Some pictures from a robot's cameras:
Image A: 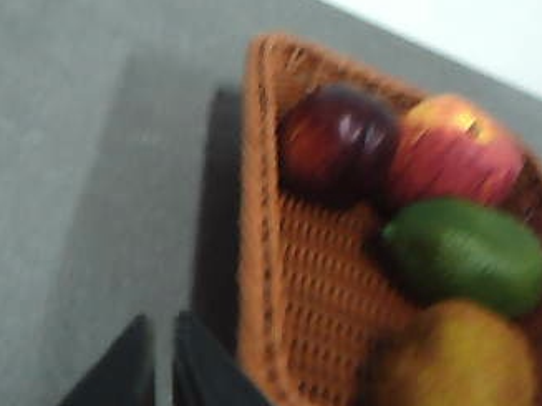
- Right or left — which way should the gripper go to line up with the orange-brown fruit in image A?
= right
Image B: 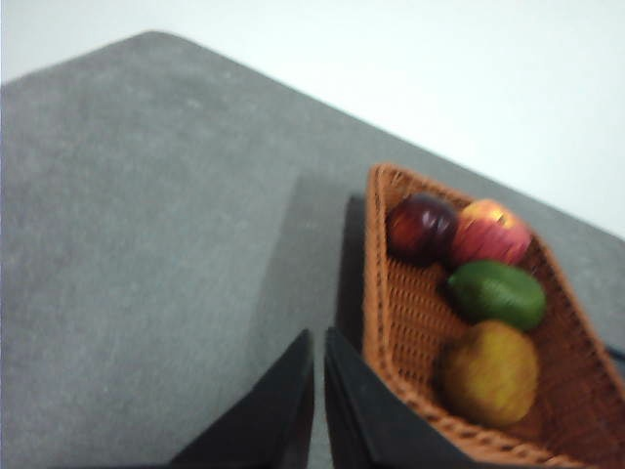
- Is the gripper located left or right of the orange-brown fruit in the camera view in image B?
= left
